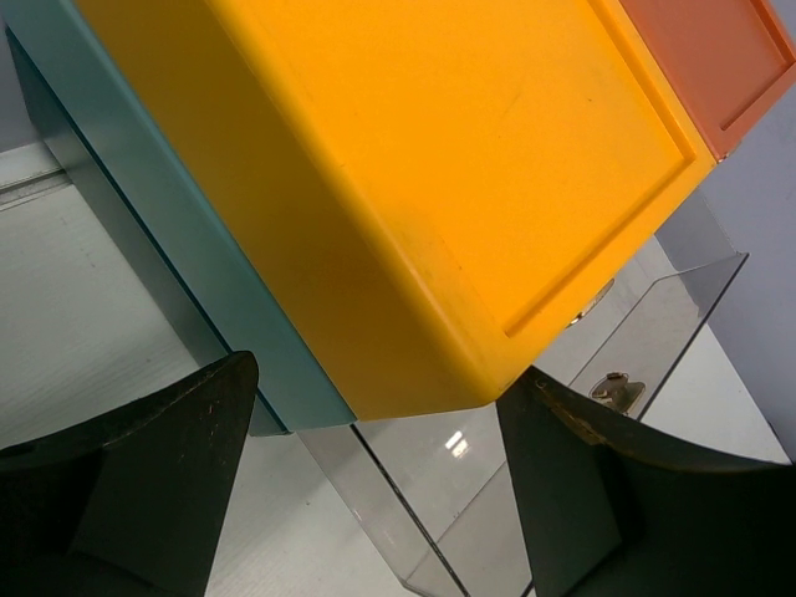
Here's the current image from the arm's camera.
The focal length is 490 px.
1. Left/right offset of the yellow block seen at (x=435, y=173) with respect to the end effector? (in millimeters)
17 to the right
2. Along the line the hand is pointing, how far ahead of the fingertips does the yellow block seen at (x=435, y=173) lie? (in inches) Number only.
1.0
